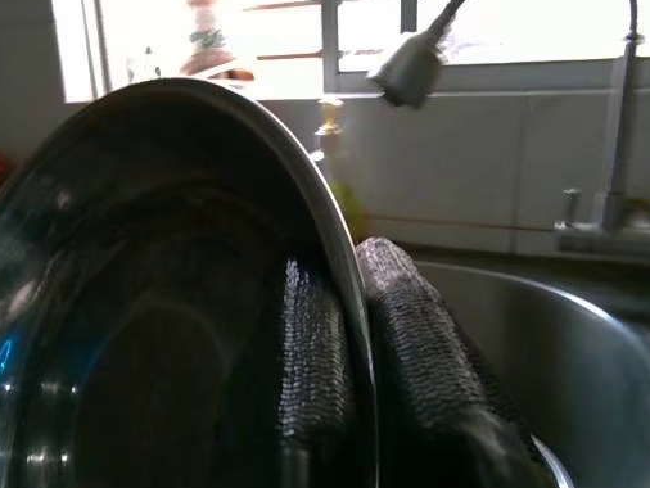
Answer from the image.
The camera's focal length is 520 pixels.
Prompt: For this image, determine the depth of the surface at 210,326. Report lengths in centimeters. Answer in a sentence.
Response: The camera is 15.2 cm from the surface at 210,326.

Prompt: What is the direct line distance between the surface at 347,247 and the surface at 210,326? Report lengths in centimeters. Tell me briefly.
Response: Around 8.3 cm, point to point.

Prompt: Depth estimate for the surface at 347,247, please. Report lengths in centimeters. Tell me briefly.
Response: Close to 8.1 cm.

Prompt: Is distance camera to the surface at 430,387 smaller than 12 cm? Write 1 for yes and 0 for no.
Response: 1

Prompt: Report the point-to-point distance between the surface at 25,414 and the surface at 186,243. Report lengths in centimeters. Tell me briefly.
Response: Just about 8.0 cm.

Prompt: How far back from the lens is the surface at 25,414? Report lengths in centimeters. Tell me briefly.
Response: Looks like 17.1 cm.

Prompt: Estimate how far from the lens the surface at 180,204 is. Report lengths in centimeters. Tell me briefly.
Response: About 16.1 cm from the camera.

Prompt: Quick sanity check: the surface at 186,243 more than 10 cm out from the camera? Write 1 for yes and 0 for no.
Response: 1

